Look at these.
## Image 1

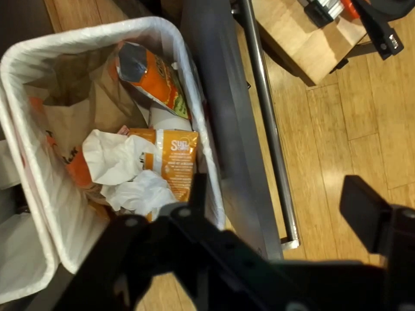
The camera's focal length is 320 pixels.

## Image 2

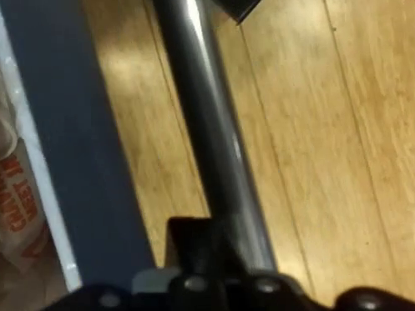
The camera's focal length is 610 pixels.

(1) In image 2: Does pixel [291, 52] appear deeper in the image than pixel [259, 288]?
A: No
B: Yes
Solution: B
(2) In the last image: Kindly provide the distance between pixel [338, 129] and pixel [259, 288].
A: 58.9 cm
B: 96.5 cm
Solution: B
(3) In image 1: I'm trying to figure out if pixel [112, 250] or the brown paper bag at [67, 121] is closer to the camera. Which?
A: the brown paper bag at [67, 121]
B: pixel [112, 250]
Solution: B
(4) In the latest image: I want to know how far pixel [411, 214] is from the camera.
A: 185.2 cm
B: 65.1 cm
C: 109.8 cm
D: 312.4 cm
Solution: C
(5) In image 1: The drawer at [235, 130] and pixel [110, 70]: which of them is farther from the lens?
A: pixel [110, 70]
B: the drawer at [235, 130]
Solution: A
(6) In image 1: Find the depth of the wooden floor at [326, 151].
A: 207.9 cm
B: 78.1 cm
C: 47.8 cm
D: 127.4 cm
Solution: D
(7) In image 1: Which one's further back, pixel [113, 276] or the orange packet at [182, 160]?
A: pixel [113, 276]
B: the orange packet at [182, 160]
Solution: B
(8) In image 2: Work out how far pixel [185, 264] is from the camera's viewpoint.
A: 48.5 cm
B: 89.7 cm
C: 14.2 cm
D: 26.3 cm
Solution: C
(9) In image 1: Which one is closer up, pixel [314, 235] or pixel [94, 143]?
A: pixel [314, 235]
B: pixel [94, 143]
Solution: B
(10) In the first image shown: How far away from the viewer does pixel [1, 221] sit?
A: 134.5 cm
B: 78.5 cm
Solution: B
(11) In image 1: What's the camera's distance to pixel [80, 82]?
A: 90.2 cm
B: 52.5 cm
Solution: B
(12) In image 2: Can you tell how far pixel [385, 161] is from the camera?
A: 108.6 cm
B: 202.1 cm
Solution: A
